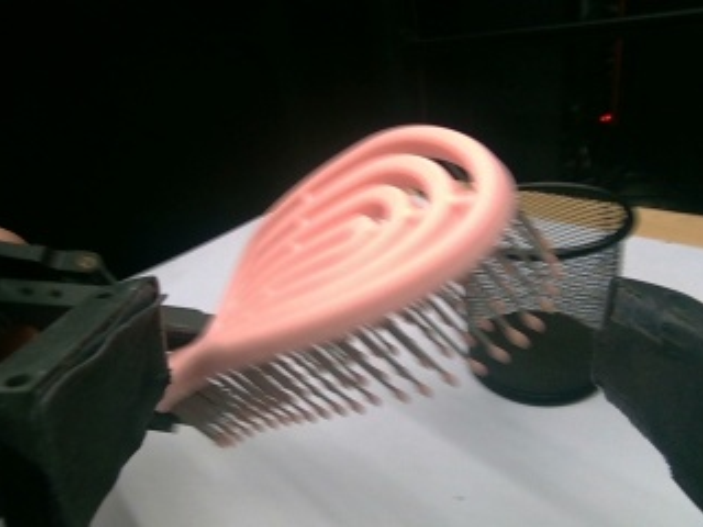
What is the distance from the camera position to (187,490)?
0.825 feet

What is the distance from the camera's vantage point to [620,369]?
87mm

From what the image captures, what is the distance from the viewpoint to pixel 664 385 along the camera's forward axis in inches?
3.03

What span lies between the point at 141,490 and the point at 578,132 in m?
1.883

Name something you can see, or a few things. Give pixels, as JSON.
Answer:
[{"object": "cup", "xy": [561, 286]}]

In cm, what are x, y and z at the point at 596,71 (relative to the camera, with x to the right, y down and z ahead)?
(88.4, -69.5, 174.1)

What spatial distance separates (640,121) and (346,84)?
106.2 cm

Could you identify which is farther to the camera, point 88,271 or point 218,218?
point 218,218

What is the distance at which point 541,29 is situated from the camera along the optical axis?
105.2 centimetres

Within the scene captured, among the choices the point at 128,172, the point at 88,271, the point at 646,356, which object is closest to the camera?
the point at 646,356

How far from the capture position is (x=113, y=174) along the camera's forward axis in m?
1.089

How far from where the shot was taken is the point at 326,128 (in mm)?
1432

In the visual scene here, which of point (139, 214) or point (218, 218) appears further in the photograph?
point (218, 218)

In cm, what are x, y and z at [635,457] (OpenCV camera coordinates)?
(13.4, 9.2, 22.8)

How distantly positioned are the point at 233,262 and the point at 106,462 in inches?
16.74

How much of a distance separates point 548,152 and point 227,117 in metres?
0.969

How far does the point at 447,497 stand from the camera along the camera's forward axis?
0.741 feet

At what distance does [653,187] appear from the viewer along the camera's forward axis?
1698 millimetres
